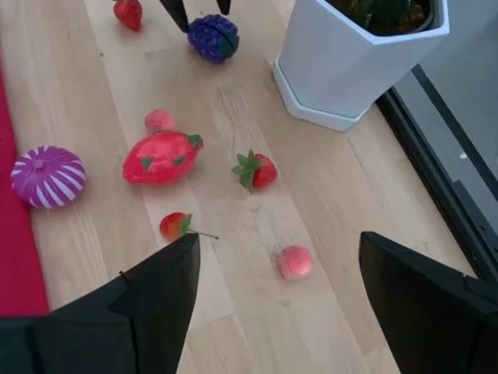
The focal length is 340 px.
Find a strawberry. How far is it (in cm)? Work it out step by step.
Position in the image: (255, 169)
Endpoints: (244, 156), (265, 186)
Size in the image = sqrt((265 - 244)^2 + (186 - 156)^2) = 37 px
Physical size ≈ 3.7 cm
Distance from the camera = focal length * physical size / size in the image = 340 * 3.7 / 37 = 34.0 cm
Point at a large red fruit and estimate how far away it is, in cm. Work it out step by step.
Position in the image: (160, 160)
Endpoints: (127, 157), (196, 157)
Size in the image = 196 - 127 = 69 px
Physical size ≈ 6.1 cm
Distance from the camera = focal length * physical size / size in the image = 340 * 6.1 / 69 = 30.1 cm
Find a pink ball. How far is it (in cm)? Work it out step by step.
Position in the image: (297, 261)
Endpoints: (279, 267), (311, 256)
Size in the image = sqrt((311 - 279)^2 + (267 - 256)^2) = 34 px
Physical size ≈ 3.1 cm
Distance from the camera = focal length * physical size / size in the image = 340 * 3.1 / 34 = 31.0 cm
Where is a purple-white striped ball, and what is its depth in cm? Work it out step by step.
Position in the image: (48, 176)
Endpoints: (38, 207), (58, 147)
Size in the image = sqrt((58 - 38)^2 + (207 - 147)^2) = 63 px
Physical size ≈ 5.3 cm
Distance from the camera = focal length * physical size / size in the image = 340 * 5.3 / 63 = 28.6 cm
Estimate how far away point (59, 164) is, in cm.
27.7
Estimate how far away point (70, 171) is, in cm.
28.1
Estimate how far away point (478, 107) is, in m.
1.676
